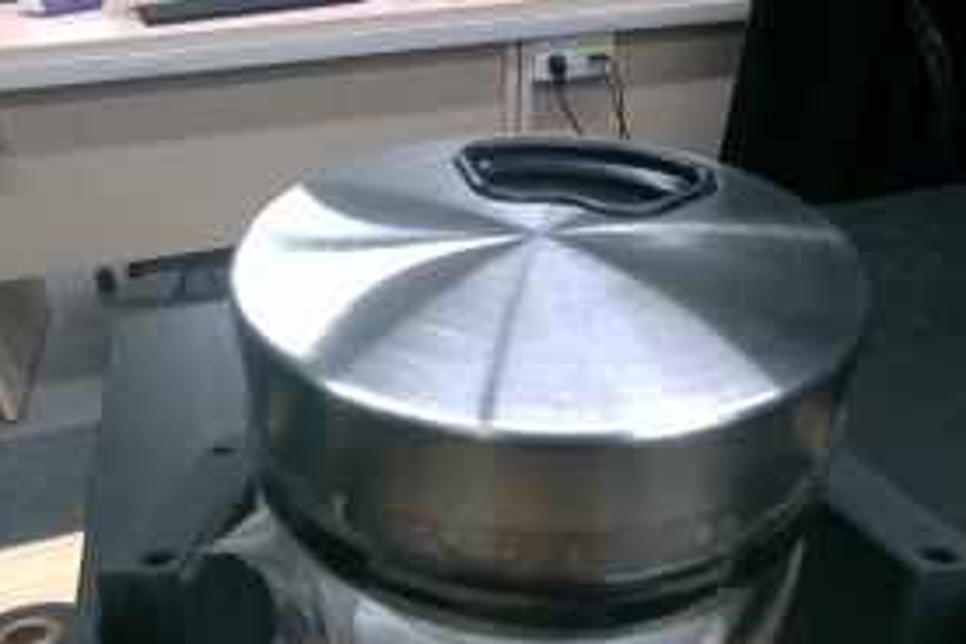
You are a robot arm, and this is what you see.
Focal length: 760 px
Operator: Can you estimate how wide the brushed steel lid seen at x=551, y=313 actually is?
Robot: around 4.8 cm
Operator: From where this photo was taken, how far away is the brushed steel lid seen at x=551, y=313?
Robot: around 6.2 cm
